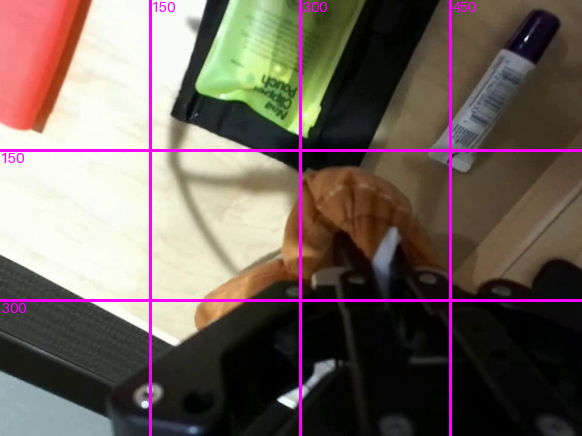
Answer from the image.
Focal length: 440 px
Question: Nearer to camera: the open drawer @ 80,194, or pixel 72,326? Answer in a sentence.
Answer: Depth-wise, of the open drawer @ 80,194 and pixel 72,326, the nearer is the open drawer @ 80,194.

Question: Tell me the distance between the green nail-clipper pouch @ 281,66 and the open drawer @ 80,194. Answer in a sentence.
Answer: From the green nail-clipper pouch @ 281,66 to the open drawer @ 80,194 it is 147 millimetres.

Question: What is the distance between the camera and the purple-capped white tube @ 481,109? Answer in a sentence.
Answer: The camera sees the purple-capped white tube @ 481,109 at a depth of 226 millimetres.

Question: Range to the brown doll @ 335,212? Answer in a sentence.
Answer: Looking through the camera, the brown doll @ 335,212 is about 161 millimetres away.

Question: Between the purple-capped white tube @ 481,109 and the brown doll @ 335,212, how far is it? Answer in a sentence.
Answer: From the brown doll @ 335,212 to the purple-capped white tube @ 481,109 it is 116 millimetres.

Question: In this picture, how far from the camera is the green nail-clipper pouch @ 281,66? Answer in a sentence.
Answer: The estimated depth of the green nail-clipper pouch @ 281,66 from the camera is 211 millimetres.

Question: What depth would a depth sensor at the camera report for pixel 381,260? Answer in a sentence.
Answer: Pixel 381,260 appears at a camera distance of 146 millimetres.

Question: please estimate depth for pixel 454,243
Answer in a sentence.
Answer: The scene depth at pixel 454,243 is 269 millimetres.

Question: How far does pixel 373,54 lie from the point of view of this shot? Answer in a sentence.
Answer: The range from the camera to pixel 373,54 is 224 millimetres.

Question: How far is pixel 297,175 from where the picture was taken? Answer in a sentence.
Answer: Measured from the camera, pixel 297,175 is 257 millimetres away.

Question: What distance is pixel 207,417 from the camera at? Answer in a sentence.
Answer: Looking through the camera, pixel 207,417 is about 85 millimetres away.

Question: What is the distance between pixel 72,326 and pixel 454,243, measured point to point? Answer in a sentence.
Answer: The actual distance between pixel 72,326 and pixel 454,243 is close to 1094 millimetres.

